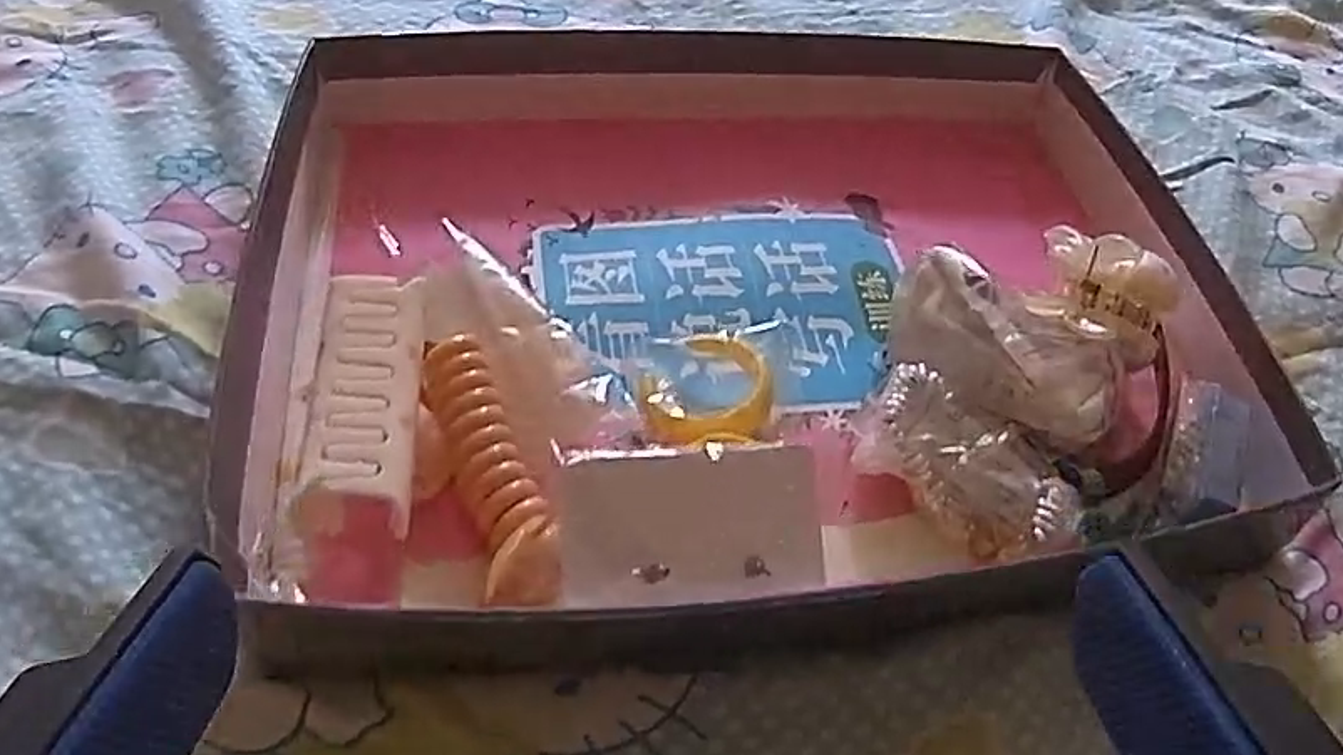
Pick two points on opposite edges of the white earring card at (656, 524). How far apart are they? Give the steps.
Physical size: about 6.4 cm
Edges: (561, 530), (823, 515)
Apparent size = sqrt((823 - 561)^2 + (530 - 515)^2) = 262 px
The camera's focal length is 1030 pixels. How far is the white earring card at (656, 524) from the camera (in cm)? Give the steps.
Depth = focal length * physical size / apparent size = 1030 * 6.4 / 262 = 25.2 cm
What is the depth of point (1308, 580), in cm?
26.6
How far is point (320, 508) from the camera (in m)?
0.224
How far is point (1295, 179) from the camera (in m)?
0.407
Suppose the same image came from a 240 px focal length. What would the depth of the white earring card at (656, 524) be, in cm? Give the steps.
Depth = focal length * physical size / apparent size = 240 * 6.4 / 262 = 5.9 cm
